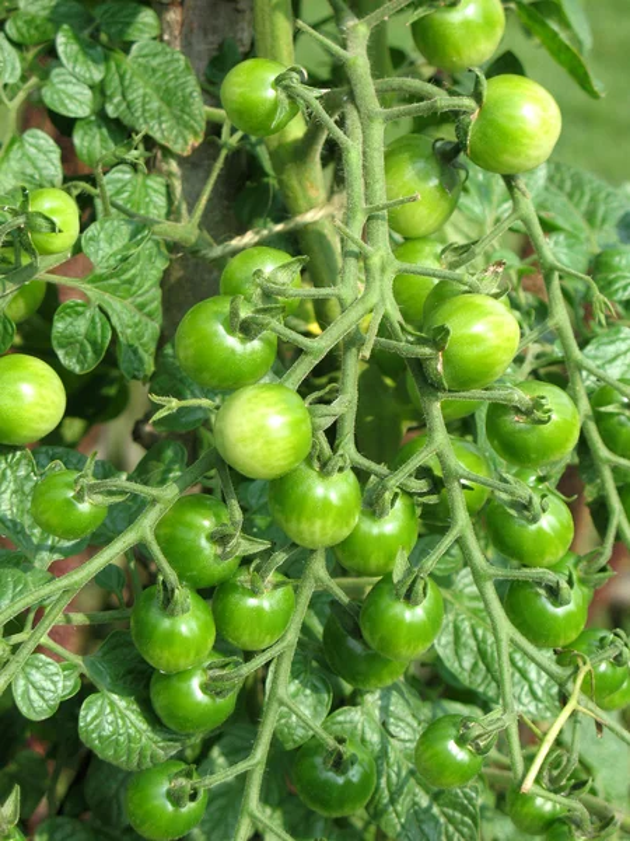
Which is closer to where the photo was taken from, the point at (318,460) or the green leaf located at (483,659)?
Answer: The point at (318,460).
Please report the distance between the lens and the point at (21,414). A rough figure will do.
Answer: 379 mm.
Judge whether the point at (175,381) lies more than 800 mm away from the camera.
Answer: No.
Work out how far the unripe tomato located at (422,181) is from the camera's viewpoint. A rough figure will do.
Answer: 398 mm.
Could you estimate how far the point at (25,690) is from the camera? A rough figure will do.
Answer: 367 mm.
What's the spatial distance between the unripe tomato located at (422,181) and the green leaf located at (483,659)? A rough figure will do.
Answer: 136 mm.
